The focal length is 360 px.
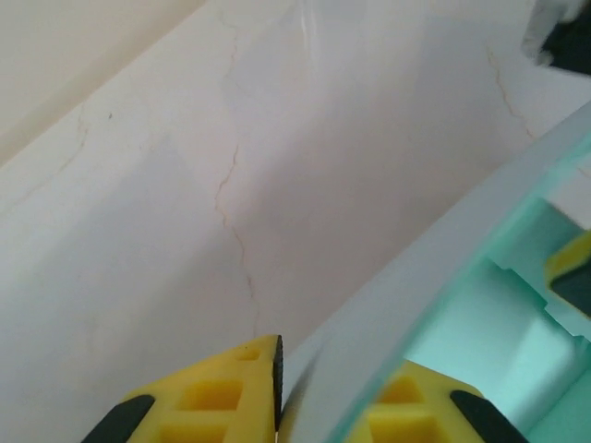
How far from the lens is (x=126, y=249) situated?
0.288 metres

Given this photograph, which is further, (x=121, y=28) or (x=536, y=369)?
(x=121, y=28)

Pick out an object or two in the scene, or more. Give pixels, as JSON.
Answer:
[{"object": "paper box", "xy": [434, 268]}]

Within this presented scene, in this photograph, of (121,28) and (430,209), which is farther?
(121,28)

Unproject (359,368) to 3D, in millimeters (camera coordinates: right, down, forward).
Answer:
(13, 30, 72)

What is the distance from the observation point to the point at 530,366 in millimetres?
199

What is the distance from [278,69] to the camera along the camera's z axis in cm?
39.0

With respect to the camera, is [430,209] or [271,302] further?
[430,209]

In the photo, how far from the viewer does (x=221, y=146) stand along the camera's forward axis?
1.108 feet

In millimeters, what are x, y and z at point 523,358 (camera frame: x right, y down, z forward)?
(128, 77, 202)

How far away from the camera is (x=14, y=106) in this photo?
0.366 m

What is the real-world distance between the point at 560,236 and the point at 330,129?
20.7 cm

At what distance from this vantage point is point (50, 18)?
365 millimetres

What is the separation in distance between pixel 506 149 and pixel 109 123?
0.379 meters

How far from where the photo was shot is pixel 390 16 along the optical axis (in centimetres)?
41.8

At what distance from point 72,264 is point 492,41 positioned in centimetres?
44.5

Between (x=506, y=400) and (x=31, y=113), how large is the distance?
48.3 cm

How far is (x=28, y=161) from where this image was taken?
36.4cm
